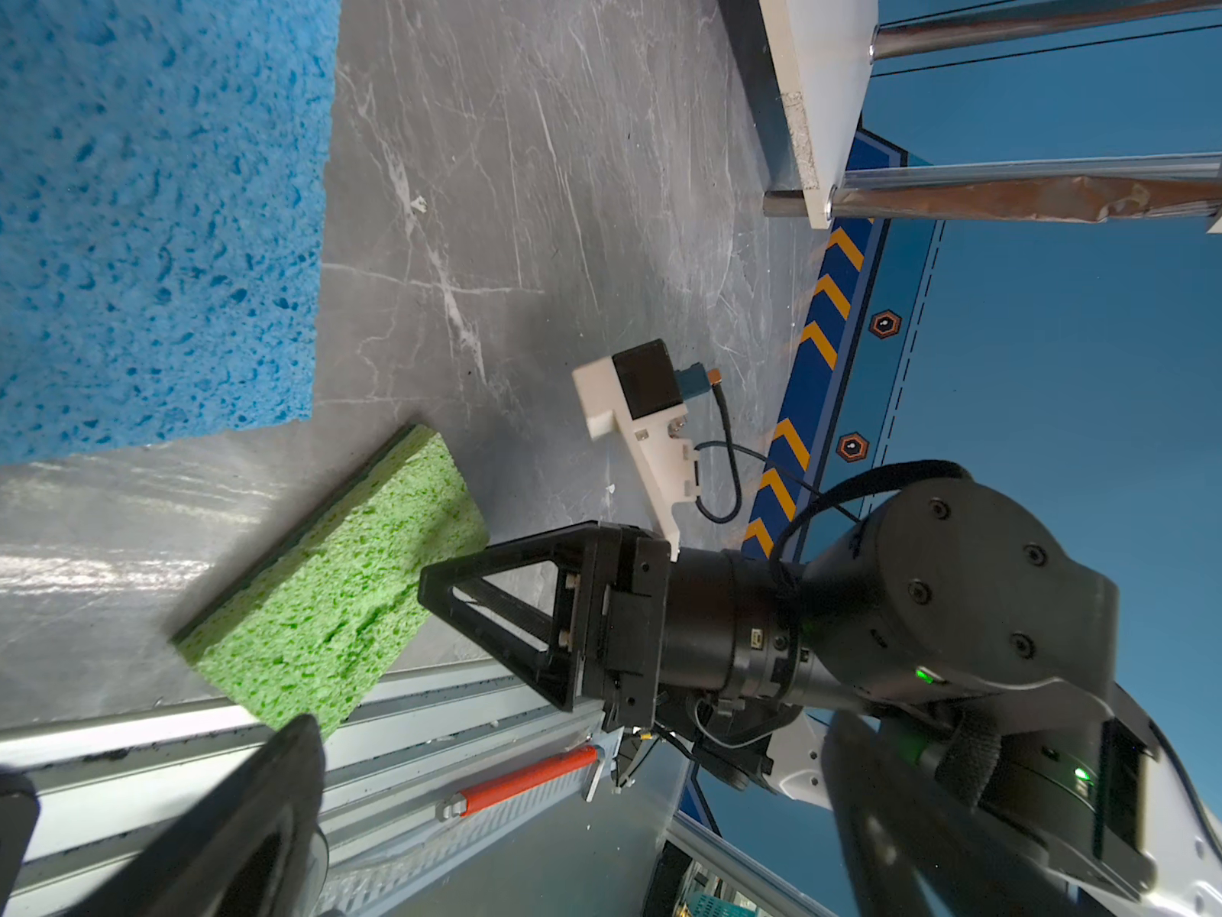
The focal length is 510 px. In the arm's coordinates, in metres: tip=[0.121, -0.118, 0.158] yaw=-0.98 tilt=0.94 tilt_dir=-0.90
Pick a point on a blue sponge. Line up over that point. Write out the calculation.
Blue sponge: pixel (117, 131)
Where the gripper would land: (210, 499)
Offset right in the picture ≈ -0.009 m
Offset up in the picture ≈ 0.100 m
Picture right, in the arm's axes = (cos(yaw), sin(yaw)) = (cos(-0.98), sin(-0.98)) = (0.557, -0.830)
Picture up, in the arm's axes = (-sin(yaw), cos(yaw)) = (0.830, 0.557)
Move = offset right × picture right + offset up × picture up = -0.009 × (0.557, -0.830) + 0.100 × (0.830, 0.557) = (0.078, 0.063) m
New position = tip + move = (0.121, -0.118) + (0.078, 0.063) = (0.199, -0.055) m
Distance to move = √(0.078² + 0.063²) = 0.100 m
Lined up before moving (within 0.02 m)? 0.100 ≥ 0.02, so no
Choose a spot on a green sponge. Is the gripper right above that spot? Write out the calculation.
Green sponge: pixel (295, 647)
Where the gripper would land: (210, 499)
Offset right in the picture ≈ 0.007 m
Offset up in the picture ≈ -0.055 m
Picture right, in the arm's axes = (cos(yaw), sin(yaw)) = (cos(-0.98), sin(-0.98)) = (0.557, -0.830)
Picture up, in the arm's axes = (-sin(yaw), cos(yaw)) = (0.830, 0.557)
Move = offset right × picture right + offset up × picture up = 0.007 × (0.557, -0.830) + (-0.055) × (0.830, 0.557) = (-0.042, -0.036) m
New position = tip + move = (0.121, -0.118) + (-0.042, -0.036) = (0.079, -0.154) m
Distance to move = √((-0.042)² + (-0.036)²) = 0.055 m
Lined up (within 0.02 m)? 0.055 ≥ 0.02, so no
